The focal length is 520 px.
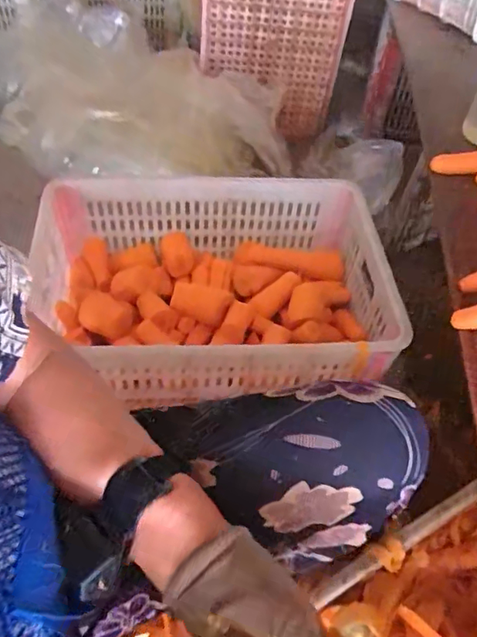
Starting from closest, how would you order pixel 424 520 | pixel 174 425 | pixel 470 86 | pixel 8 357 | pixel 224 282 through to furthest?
pixel 8 357 → pixel 174 425 → pixel 424 520 → pixel 224 282 → pixel 470 86

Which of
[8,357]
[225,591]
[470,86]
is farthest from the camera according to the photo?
[470,86]

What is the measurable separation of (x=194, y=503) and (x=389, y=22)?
1323mm

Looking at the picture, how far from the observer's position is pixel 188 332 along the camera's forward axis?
82.0cm

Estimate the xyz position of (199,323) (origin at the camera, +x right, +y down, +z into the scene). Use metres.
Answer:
(-0.061, 0.009, 0.816)

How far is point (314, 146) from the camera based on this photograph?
134.5cm

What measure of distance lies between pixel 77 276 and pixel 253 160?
1.771 ft

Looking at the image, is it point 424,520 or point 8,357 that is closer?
point 8,357

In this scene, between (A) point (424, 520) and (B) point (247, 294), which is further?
(B) point (247, 294)

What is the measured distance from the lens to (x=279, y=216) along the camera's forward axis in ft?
2.943

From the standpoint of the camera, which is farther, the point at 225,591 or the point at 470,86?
the point at 470,86

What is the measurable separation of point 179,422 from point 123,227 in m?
0.548

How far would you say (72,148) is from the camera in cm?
118.8

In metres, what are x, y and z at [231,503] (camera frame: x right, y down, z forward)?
(-0.005, 0.140, 0.390)

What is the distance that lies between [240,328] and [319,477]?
452 millimetres

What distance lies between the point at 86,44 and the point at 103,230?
0.647 metres

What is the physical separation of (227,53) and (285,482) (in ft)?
3.800

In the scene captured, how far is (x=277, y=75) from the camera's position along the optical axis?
4.246 feet

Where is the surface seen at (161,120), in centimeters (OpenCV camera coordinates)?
(-17.9, -46.0, 122.4)

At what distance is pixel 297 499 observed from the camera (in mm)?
383

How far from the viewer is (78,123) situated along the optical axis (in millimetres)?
1185

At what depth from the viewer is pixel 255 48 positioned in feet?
4.094

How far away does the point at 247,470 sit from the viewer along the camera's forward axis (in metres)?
0.389
